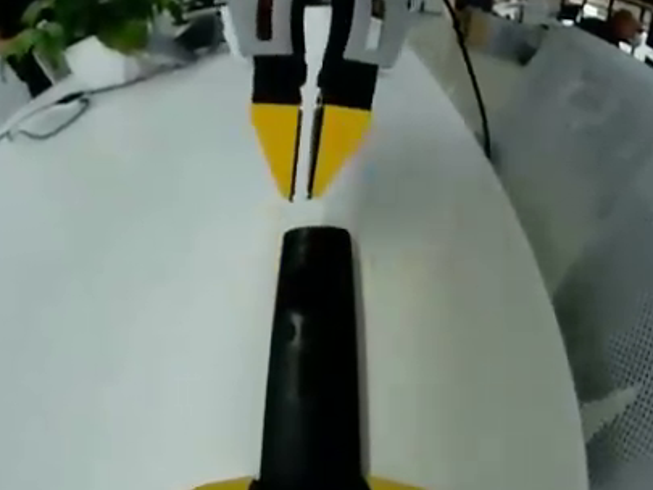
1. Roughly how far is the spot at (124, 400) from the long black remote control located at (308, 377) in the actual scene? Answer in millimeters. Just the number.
94
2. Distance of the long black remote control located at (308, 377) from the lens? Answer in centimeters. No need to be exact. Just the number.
13
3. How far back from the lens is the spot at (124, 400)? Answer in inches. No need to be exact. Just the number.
5
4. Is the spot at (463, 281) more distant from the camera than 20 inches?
no
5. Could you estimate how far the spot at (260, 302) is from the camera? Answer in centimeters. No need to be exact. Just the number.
17
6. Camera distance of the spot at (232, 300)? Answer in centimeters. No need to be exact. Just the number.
17
